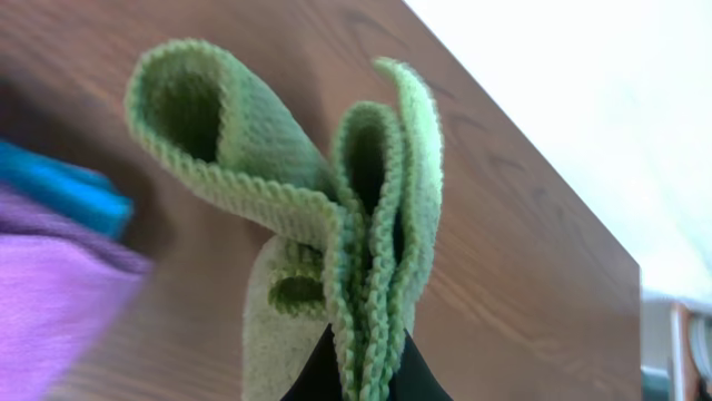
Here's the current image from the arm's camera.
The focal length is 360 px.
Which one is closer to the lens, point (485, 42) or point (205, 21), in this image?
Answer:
point (205, 21)
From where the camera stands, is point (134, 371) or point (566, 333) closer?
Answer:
point (134, 371)
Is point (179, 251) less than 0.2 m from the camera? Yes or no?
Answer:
No.
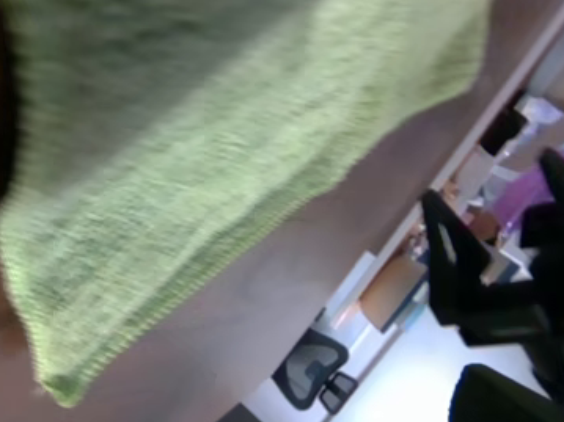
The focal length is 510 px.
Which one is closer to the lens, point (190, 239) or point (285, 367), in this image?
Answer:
point (190, 239)
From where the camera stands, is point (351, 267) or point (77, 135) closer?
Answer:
point (77, 135)
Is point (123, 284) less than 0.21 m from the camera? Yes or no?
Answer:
Yes.
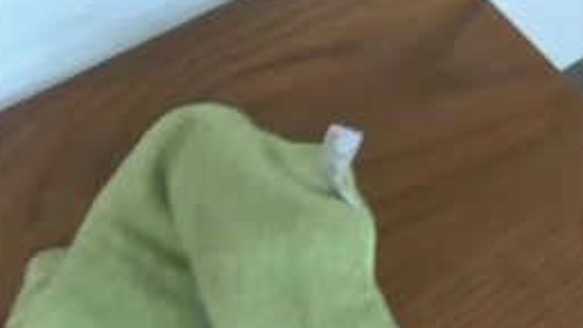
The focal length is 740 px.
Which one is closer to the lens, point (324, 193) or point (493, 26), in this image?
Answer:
point (324, 193)
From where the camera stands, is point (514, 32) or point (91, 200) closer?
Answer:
point (91, 200)
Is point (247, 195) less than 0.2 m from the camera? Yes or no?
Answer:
No.
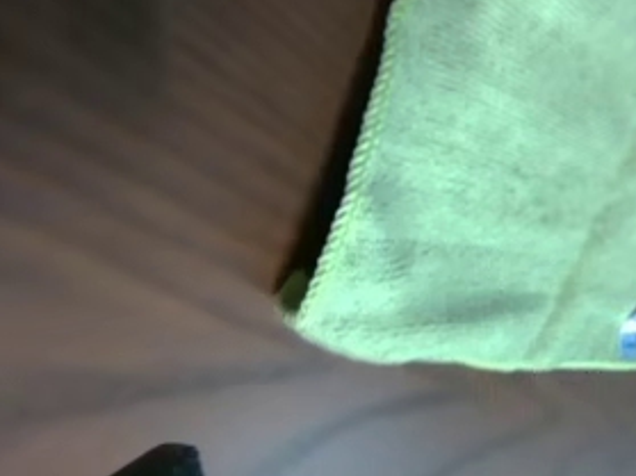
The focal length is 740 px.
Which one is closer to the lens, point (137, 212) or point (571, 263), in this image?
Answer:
point (137, 212)
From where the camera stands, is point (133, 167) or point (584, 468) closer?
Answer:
point (133, 167)
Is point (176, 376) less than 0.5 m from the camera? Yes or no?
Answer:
Yes.
